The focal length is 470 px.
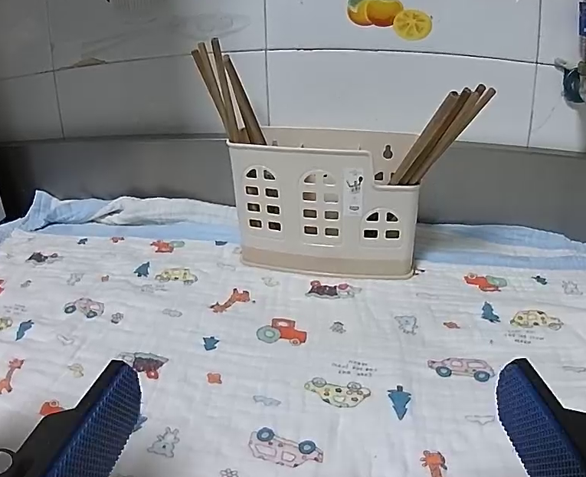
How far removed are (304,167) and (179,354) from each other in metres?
0.210

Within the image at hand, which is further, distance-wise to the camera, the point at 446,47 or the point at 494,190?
the point at 494,190

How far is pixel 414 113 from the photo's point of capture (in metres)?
0.548

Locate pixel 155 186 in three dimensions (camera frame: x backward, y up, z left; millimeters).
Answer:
(-631, 71, 190)

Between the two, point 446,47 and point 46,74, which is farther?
point 46,74

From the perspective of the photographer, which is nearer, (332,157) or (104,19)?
(332,157)

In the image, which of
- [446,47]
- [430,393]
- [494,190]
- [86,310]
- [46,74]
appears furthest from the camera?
[46,74]

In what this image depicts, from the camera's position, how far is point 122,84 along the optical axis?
60.1cm

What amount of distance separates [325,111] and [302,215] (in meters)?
0.163

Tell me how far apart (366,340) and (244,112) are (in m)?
0.258

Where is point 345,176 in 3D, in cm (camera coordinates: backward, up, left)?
(-44.6, 5.9, -5.0)

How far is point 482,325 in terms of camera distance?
41.4 cm

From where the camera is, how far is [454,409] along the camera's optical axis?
331mm

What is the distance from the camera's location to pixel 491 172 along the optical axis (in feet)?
1.759

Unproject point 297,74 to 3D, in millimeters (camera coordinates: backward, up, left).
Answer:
(-554, 201, -4)

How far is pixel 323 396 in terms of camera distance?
0.354 m

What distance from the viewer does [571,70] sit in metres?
0.470

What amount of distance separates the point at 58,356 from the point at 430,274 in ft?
1.287

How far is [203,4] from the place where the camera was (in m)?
0.530

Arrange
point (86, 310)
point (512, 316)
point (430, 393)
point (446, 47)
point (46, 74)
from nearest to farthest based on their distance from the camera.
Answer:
1. point (430, 393)
2. point (512, 316)
3. point (86, 310)
4. point (446, 47)
5. point (46, 74)

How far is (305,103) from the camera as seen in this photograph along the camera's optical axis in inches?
22.43

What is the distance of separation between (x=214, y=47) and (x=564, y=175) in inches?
17.18

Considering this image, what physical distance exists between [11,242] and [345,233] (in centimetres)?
47.5
